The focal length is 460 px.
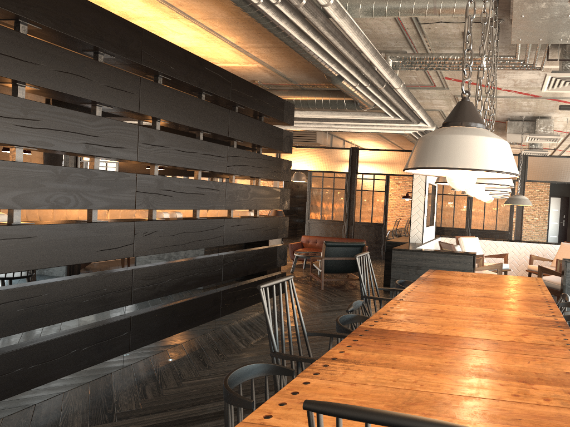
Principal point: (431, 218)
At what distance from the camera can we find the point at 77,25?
3130 mm

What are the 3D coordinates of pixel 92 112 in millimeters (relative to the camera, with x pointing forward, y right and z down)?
(3461, -2542, -794)

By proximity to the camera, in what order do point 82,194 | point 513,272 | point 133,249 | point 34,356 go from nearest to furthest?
point 34,356
point 82,194
point 133,249
point 513,272

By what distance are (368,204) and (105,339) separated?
867 centimetres

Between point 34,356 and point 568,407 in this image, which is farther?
point 34,356

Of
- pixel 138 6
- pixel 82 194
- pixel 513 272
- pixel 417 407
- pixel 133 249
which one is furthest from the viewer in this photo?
pixel 513 272

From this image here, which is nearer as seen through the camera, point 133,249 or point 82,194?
point 82,194

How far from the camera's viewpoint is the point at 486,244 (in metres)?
9.81

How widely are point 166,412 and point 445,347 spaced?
2.11m

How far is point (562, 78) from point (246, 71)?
162 inches

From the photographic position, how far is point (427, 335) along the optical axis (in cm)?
237

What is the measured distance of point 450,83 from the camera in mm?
6149

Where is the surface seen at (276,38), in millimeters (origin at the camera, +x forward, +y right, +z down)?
(4796, -1611, -1862)

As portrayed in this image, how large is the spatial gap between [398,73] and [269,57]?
155 cm

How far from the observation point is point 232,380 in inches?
73.9

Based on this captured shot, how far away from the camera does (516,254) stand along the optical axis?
9716 millimetres

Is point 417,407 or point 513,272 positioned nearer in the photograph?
point 417,407

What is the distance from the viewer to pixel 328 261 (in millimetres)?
7622

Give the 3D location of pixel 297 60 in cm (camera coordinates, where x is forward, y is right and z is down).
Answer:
(551, -160, -188)

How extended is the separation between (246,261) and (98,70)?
2.63 m

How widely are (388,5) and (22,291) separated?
3.02 meters

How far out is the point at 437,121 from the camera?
8.98m

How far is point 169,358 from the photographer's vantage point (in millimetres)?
4029
